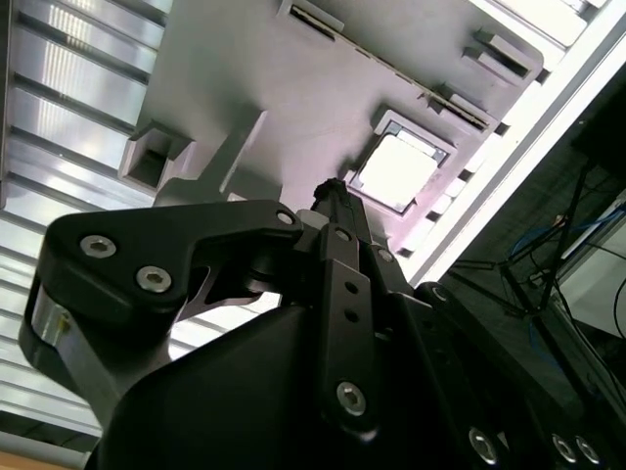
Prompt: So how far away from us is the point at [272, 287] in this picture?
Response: 11.8 cm

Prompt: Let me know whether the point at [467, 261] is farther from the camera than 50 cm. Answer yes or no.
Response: yes

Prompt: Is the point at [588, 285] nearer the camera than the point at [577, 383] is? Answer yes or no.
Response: no

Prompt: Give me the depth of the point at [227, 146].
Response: 19.4 cm

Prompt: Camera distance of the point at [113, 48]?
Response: 24.8 cm

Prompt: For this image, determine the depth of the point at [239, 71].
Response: 24.8 cm

